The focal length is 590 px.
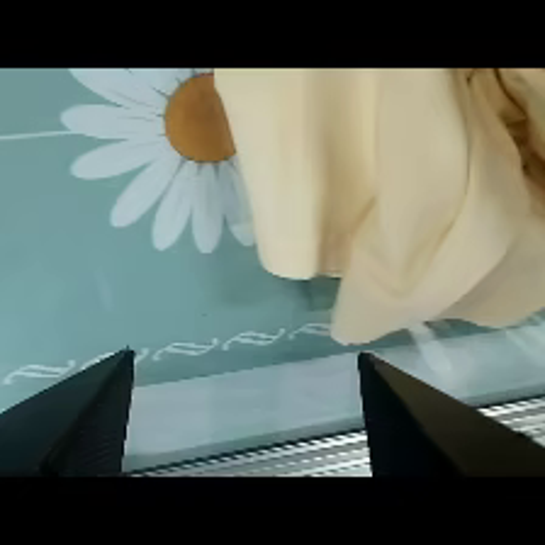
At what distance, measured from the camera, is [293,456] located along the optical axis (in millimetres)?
349

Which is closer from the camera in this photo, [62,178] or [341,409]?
[62,178]

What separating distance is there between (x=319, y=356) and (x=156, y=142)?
0.478ft

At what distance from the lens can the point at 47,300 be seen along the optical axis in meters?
0.273

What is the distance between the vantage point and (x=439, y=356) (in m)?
0.339

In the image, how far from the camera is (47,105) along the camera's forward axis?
9.31 inches

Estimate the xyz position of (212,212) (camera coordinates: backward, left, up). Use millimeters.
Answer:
(-268, 19, 32)

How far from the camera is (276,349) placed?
312 millimetres

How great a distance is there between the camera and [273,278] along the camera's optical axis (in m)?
0.293

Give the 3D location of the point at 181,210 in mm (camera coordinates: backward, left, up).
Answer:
(-265, 33, 32)

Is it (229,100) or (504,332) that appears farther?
(504,332)

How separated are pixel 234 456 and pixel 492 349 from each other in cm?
16.5

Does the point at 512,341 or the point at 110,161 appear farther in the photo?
the point at 512,341

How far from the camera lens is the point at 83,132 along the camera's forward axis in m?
0.243

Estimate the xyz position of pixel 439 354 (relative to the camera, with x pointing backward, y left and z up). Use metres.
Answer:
(-0.338, -0.107, -0.042)

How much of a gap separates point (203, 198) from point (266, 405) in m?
0.129

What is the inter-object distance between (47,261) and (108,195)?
42 millimetres

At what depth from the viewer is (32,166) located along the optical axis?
0.802 ft

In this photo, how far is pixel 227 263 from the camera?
11.11 inches

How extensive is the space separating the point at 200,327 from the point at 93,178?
0.298 ft
